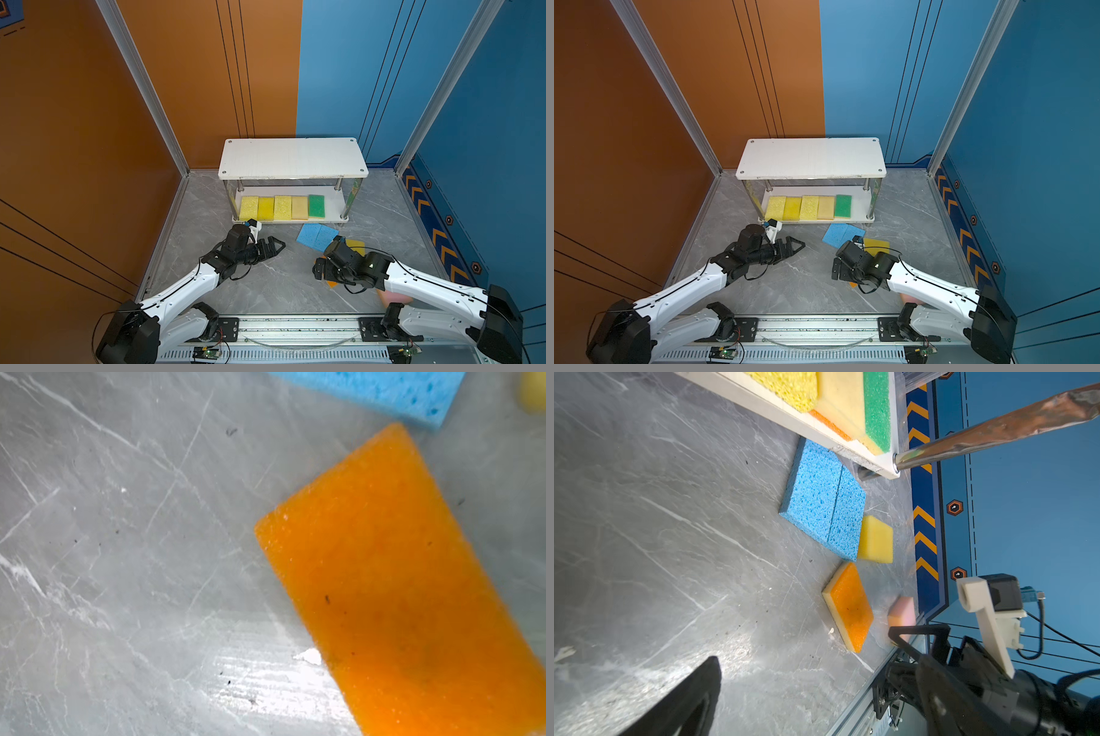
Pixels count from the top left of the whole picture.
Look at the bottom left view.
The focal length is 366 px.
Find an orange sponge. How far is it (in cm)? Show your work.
Pixel: (410, 608)
Opposite edges: (326, 666), (486, 573)
Apparent span = sqrt((486 - 326)^2 + (666 - 573)^2) = 185 px
Physical span ≈ 6.7 cm
Distance from the camera = focal length * physical span / apparent span = 366 * 6.7 / 185 = 13.3 cm
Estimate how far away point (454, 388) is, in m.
0.125
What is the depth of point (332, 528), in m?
0.143
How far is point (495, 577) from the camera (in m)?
0.143
